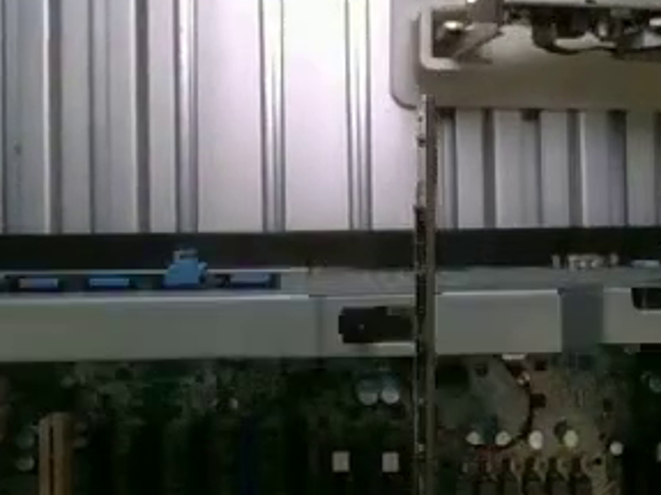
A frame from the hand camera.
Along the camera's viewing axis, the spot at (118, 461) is 15.7 inches out.
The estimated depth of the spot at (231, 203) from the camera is 16.3 inches.
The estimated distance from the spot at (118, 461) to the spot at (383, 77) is 8.1 inches.
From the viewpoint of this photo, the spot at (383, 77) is 16.3 inches away.
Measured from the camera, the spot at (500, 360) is 15.6 inches away.
